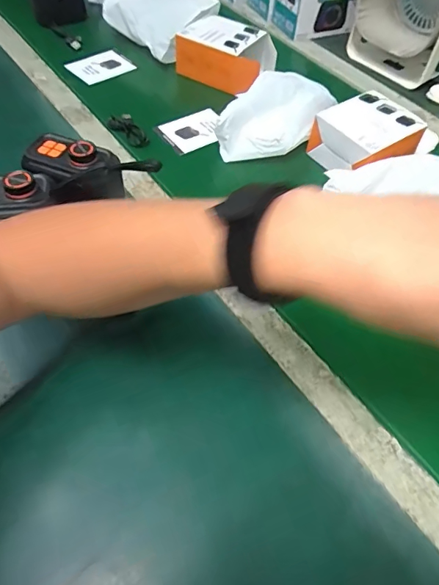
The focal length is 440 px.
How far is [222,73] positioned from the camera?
67.0 centimetres

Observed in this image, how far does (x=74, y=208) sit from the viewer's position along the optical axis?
0.287 m

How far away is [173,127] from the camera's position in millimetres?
635

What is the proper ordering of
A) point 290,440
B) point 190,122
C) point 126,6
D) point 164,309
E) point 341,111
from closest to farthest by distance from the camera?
1. point 290,440
2. point 164,309
3. point 341,111
4. point 190,122
5. point 126,6

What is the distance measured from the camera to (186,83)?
2.355ft

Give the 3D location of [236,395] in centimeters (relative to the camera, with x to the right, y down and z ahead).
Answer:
(1.6, 9.0, 39.2)

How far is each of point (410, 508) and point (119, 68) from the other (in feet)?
2.402

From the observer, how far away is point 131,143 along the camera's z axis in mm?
595

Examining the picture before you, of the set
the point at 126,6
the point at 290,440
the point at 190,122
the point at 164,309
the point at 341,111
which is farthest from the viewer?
the point at 126,6

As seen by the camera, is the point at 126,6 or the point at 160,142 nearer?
the point at 160,142

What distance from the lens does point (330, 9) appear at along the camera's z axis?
0.779m

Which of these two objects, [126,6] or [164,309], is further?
[126,6]

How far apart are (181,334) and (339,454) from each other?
0.167 m

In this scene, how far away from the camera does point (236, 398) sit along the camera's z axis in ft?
1.285

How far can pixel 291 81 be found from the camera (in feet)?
2.061

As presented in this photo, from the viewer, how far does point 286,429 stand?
1.236ft

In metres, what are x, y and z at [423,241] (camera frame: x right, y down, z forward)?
(0.084, -0.021, 0.179)

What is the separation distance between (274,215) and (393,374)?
344 mm

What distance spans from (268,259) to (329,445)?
0.223 meters

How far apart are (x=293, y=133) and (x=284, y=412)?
0.387 metres

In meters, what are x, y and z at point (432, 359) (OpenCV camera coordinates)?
(0.224, 0.070, 0.461)

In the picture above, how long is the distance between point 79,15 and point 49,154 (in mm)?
561

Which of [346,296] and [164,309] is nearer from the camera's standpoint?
[346,296]
